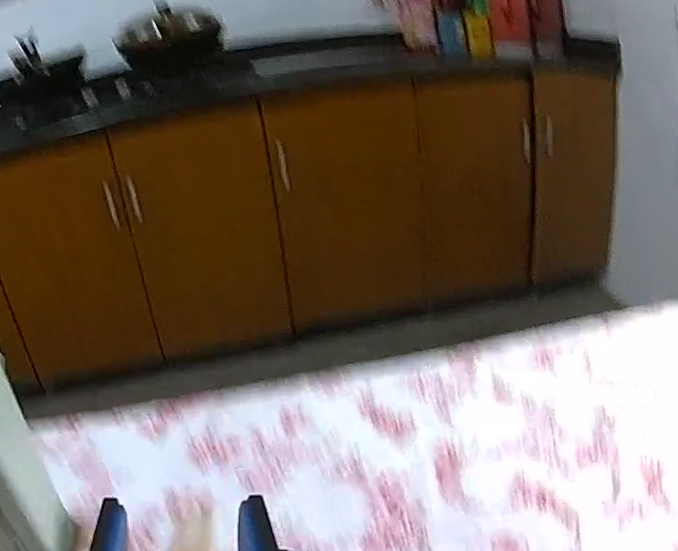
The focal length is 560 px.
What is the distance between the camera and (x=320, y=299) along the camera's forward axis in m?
1.622

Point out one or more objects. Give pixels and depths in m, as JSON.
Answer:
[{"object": "table", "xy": [641, 514], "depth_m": 0.313}]

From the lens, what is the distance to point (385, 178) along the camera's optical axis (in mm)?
1527

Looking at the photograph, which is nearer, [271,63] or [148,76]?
[148,76]

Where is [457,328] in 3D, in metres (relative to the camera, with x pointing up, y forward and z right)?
(-0.151, 1.721, 0.374)

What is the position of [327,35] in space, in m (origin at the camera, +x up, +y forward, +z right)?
(0.851, 1.877, 0.006)

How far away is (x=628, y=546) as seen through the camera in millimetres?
290

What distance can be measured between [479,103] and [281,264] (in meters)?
0.739

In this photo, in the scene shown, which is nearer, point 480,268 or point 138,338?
point 138,338

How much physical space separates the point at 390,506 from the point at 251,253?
1.217 meters

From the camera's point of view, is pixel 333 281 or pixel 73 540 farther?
pixel 333 281

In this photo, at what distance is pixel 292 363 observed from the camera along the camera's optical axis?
5.214 ft

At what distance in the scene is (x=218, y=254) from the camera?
4.824 ft

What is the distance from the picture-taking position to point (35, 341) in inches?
55.08

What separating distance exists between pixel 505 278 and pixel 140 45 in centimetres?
129.4

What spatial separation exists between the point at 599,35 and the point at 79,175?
66.35 inches

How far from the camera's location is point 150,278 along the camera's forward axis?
143.9cm

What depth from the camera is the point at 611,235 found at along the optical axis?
184.3 centimetres
